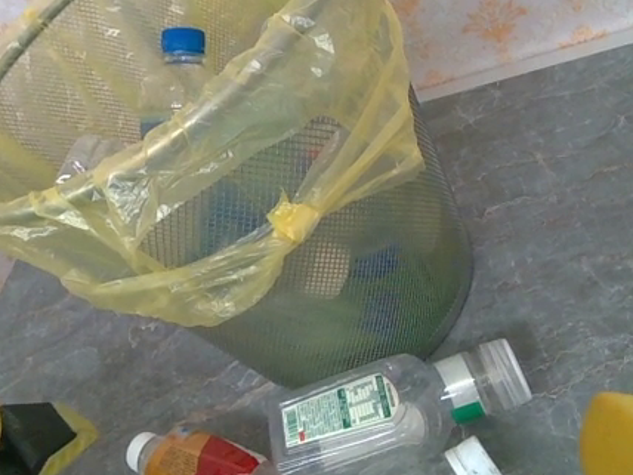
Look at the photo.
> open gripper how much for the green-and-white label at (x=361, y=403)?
The width across the green-and-white label at (x=361, y=403) works out to 1.0in.
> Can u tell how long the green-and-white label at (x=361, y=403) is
The longest visible dimension of the green-and-white label at (x=361, y=403) is 3.0in.
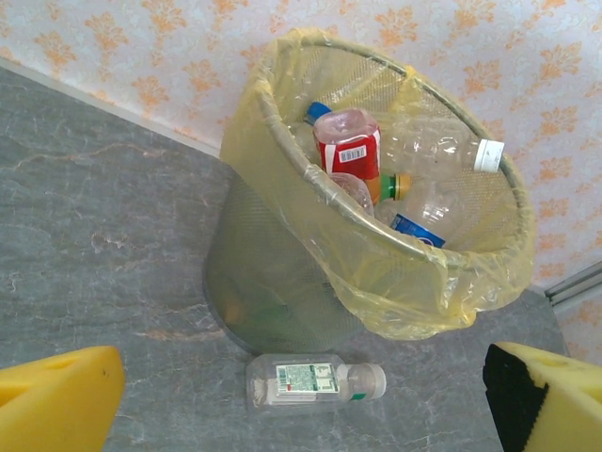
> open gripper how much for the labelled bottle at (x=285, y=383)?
The width across the labelled bottle at (x=285, y=383) works out to 2.3in.
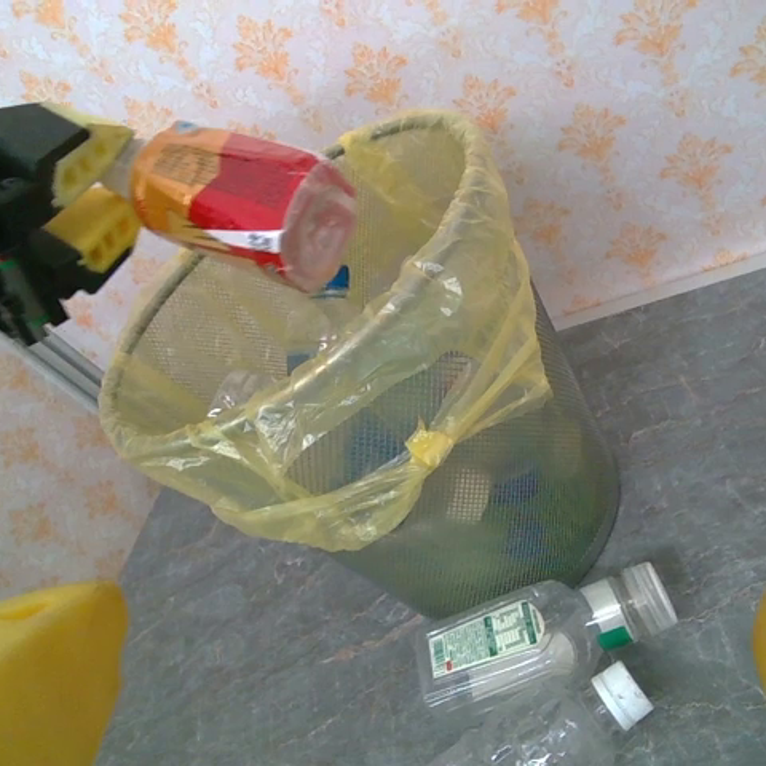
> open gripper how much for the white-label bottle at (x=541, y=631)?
The width across the white-label bottle at (x=541, y=631) works out to 2.1in.
